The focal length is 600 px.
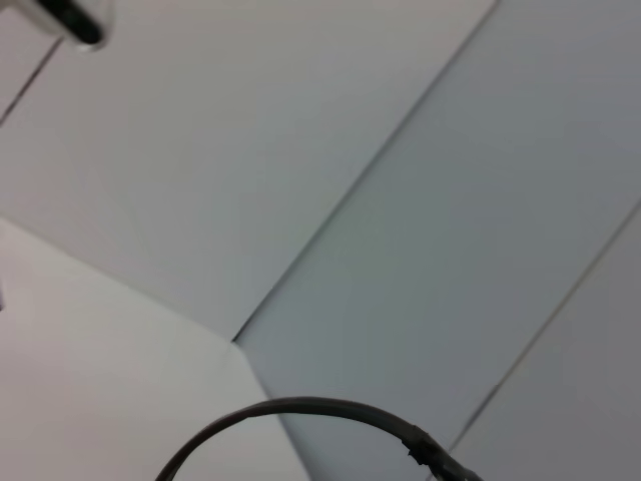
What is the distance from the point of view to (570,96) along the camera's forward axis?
2.145 ft

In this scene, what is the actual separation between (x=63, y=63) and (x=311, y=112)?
0.969 feet

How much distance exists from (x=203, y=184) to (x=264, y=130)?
0.104 meters

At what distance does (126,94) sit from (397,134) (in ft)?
1.162

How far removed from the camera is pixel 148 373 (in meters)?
0.602

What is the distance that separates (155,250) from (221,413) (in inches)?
9.81

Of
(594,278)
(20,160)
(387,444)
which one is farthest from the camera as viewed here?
(20,160)

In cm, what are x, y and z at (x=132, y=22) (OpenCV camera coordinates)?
(-21.7, -24.4, 68.2)

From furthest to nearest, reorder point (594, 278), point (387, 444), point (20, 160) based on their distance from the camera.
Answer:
1. point (20, 160)
2. point (387, 444)
3. point (594, 278)

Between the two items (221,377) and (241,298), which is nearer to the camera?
(221,377)

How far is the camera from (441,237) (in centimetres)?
69.2

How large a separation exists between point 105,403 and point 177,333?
26.3 centimetres

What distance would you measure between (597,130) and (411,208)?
22.7 centimetres

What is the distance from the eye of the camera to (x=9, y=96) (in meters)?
0.670

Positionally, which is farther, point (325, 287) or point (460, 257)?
point (325, 287)

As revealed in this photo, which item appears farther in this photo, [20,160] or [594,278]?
[20,160]

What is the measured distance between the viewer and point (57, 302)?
23.77 inches

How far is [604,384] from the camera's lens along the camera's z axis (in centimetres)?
48.8

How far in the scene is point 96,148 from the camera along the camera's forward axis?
0.717 metres

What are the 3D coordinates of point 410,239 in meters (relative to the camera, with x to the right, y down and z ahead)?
(0.099, -0.002, 0.726)

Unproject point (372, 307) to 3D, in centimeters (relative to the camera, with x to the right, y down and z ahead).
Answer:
(5.3, 7.8, 72.0)

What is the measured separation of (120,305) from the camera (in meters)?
0.711

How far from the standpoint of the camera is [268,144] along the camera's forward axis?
78.6 centimetres
